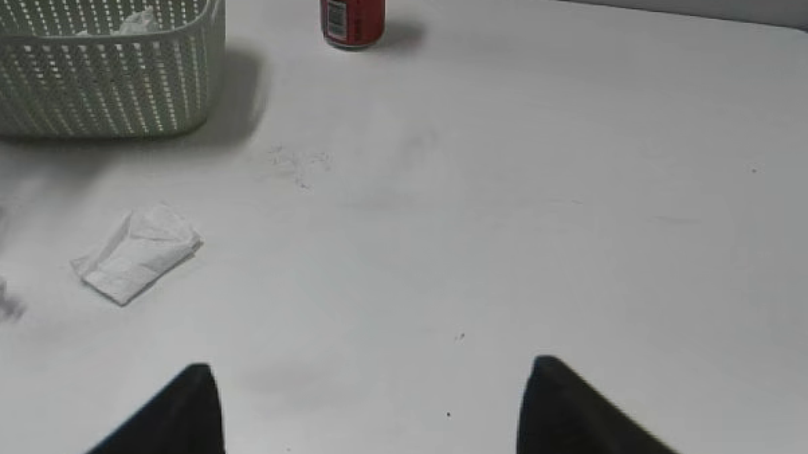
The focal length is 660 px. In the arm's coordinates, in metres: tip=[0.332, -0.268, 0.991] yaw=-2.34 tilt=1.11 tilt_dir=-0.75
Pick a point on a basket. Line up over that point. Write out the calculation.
Basket: pixel (98, 74)
Where the gripper would land: below the picture
Offset right in the picture ≈ -0.177 m
Offset up in the picture ≈ 0.318 m
Picture right, in the arm's axes = (cos(yaw), sin(yaw)) = (cos(-2.34), sin(-2.34)) = (-0.696, -0.718)
Picture up, in the arm's axes = (-sin(yaw), cos(yaw)) = (0.718, -0.696)
Move = offset right * picture right + offset up * picture up = -0.177 * (-0.696, -0.718) + 0.318 * (0.718, -0.696) = (0.352, -0.094) m
Goal = tip + move = (0.332, -0.268) + (0.352, -0.094) = (0.684, -0.362) m
Length of the move = sqrt(0.352^2 + (-0.094)^2) = 0.364 m
Lined up before moving (within 0.02 m)? 0.364 >= 0.02, so no
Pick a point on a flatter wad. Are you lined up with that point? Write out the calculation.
Flatter wad: pixel (138, 253)
Where the gripper would land: below the picture
Offset right in the picture ≈ -0.146 m
Offset up in the picture ≈ 0.213 m
Picture right, in the arm's axes = (cos(yaw), sin(yaw)) = (cos(-2.34), sin(-2.34)) = (-0.696, -0.718)
Picture up, in the arm's axes = (-sin(yaw), cos(yaw)) = (0.718, -0.696)
Move = offset right * picture right + offset up * picture up = -0.146 * (-0.696, -0.718) + 0.213 * (0.718, -0.696) = (0.255, -0.043) m
Goal = tip + move = (0.332, -0.268) + (0.255, -0.043) = (0.587, -0.311) m
Length of the move = sqrt(0.255^2 + (-0.043)^2) = 0.259 m
Lined up (within 0.02 m)? 0.259 >= 0.02, so no
